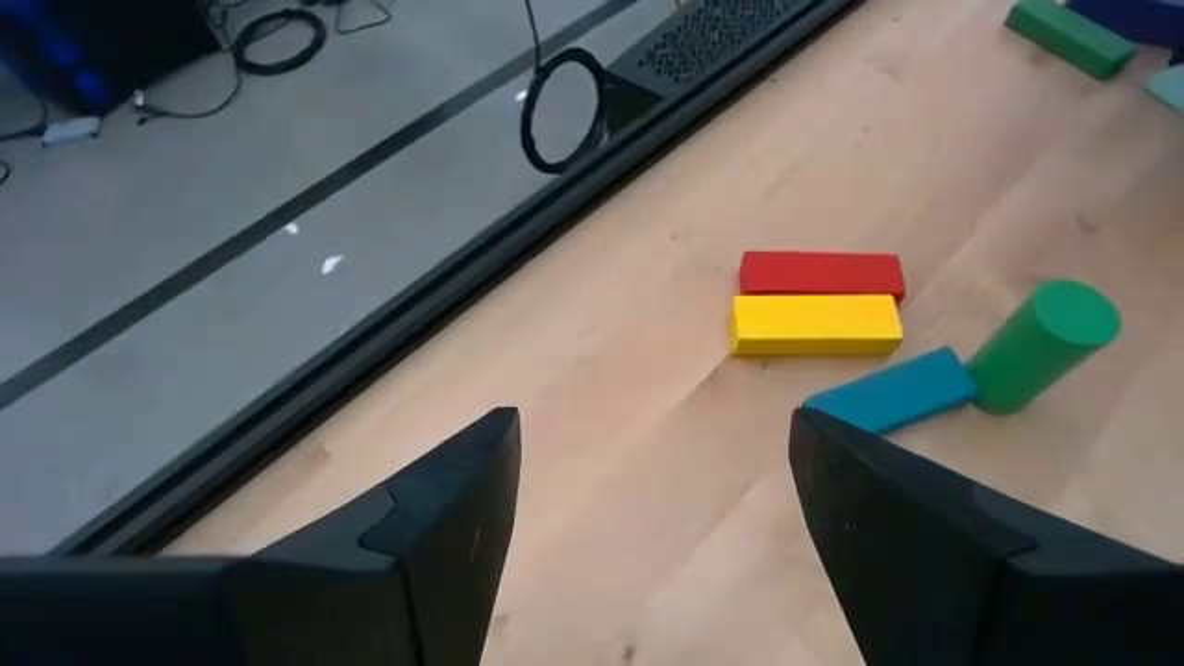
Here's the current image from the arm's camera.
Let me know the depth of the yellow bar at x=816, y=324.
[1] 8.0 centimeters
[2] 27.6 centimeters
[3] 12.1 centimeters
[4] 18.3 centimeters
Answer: 2
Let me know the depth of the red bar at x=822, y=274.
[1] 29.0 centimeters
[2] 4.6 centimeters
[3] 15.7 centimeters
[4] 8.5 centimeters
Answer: 1
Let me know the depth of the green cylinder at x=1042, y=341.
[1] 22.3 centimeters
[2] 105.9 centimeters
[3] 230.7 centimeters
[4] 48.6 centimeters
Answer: 1
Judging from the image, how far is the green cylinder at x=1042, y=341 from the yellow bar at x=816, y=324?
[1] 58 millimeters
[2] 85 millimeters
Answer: 2
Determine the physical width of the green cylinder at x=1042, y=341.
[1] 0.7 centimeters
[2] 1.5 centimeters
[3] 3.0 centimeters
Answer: 3
